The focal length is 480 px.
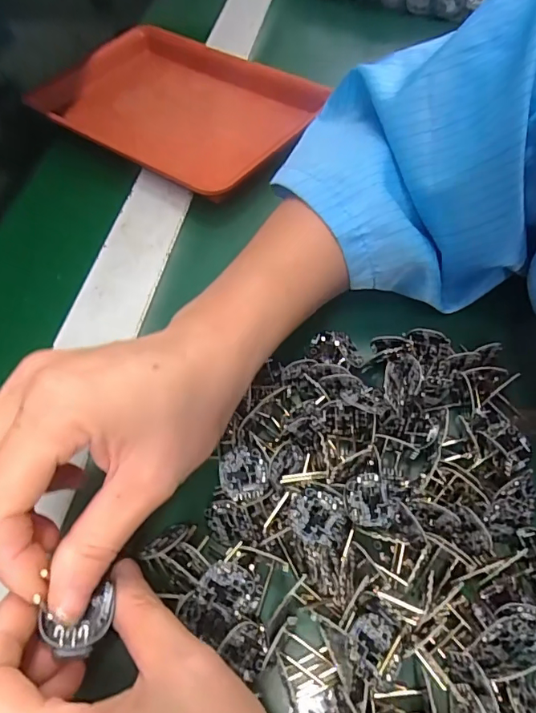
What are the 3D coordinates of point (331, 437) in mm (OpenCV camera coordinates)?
(33, 41, 245)

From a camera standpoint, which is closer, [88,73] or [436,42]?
[436,42]

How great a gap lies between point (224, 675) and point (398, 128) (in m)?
0.251

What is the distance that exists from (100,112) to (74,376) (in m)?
0.356

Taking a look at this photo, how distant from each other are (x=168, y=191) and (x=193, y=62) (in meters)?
0.183

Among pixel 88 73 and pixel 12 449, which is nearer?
pixel 12 449

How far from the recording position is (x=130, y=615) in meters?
0.168

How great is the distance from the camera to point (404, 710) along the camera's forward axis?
18.7cm

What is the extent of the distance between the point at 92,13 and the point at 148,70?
9.10 inches

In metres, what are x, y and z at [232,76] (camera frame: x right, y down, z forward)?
(-0.033, -0.256, 0.436)

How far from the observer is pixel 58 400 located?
149mm

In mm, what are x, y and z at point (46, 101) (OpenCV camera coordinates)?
(-201, -231, 432)

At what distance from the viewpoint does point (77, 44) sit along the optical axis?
0.628m

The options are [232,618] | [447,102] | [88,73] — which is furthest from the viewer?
[88,73]

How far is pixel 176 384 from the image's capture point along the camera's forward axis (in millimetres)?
175

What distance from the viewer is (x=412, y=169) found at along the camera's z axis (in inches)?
9.66

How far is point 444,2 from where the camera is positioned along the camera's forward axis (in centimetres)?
48.5

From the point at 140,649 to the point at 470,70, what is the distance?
282 millimetres

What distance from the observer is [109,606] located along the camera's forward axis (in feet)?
0.562

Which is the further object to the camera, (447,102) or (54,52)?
(54,52)

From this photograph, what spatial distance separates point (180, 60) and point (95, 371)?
421mm

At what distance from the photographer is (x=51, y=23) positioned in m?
0.611

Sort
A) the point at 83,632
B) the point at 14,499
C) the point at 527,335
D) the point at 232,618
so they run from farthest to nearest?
the point at 527,335, the point at 232,618, the point at 83,632, the point at 14,499
